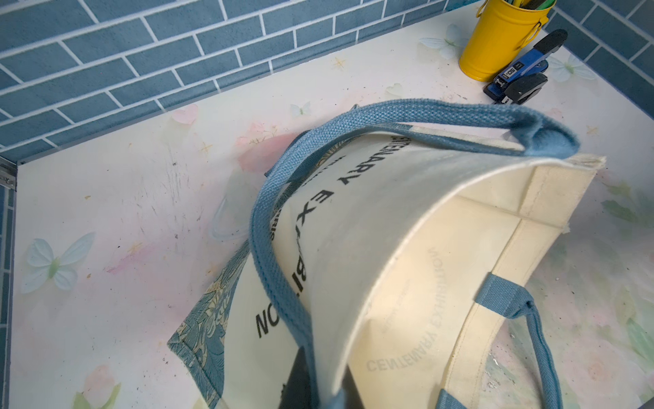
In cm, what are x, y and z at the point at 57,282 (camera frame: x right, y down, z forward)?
(-40.1, 9.2, 34.7)

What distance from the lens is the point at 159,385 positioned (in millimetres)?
298

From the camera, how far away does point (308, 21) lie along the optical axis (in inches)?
18.46

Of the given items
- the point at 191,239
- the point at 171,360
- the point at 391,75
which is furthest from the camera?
the point at 391,75

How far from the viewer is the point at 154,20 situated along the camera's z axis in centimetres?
37.3

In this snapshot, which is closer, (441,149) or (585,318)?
(441,149)

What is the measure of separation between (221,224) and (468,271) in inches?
13.59

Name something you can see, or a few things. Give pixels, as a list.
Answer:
- canvas bag (371, 219)

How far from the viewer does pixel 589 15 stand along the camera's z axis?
1.620 feet

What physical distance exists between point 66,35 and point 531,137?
0.579 m

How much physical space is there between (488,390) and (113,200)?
63.1cm

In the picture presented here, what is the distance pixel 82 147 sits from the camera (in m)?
0.438

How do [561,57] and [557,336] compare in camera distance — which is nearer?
[557,336]

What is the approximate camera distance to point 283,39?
47.5 centimetres

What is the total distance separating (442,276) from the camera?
0.226 m

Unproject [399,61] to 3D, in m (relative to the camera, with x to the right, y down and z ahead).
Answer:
(0.174, -0.320, 0.504)

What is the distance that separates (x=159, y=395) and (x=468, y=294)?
1.281ft

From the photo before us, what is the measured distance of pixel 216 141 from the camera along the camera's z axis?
17.19 inches
